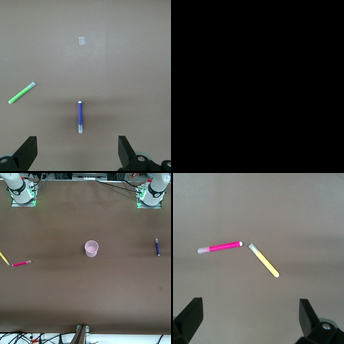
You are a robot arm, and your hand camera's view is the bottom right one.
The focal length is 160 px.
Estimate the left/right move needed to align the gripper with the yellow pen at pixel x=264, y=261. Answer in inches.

Right 0.6 inches.

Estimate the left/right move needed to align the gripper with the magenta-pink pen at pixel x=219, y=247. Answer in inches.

Left 4.5 inches.

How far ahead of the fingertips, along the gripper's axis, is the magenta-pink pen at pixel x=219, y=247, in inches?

Approximately 12.8 inches.

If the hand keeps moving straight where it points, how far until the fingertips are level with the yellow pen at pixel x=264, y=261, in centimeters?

Approximately 33.1 centimeters.

